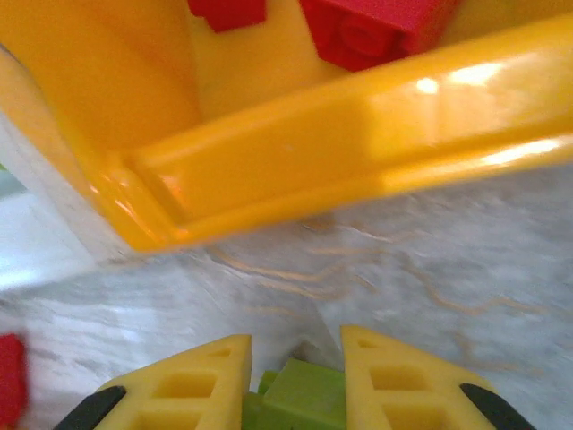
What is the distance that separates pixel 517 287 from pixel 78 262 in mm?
119

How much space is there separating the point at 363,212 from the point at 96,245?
7.4 cm

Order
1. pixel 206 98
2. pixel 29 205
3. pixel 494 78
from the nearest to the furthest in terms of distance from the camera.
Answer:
pixel 494 78
pixel 29 205
pixel 206 98

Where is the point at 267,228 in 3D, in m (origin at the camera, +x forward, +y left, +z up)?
(0.115, 0.007, -0.004)

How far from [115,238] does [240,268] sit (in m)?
0.042

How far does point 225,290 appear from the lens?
11.7 centimetres

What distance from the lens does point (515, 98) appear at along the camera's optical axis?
0.204 feet

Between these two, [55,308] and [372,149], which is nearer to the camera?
[372,149]

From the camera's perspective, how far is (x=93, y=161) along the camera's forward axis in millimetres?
70

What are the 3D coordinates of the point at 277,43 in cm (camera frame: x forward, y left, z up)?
(11.7, 0.3, 5.8)

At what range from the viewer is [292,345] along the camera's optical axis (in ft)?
0.355

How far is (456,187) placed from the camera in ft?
0.329

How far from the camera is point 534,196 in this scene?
0.094 m

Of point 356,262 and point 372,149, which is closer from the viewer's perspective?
point 372,149

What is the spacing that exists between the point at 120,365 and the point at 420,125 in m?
0.126

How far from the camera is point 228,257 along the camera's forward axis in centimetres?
11.8

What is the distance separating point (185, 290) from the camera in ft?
0.396

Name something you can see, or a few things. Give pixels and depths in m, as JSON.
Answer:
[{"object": "lime green brick", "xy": [300, 385], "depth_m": 0.088}]
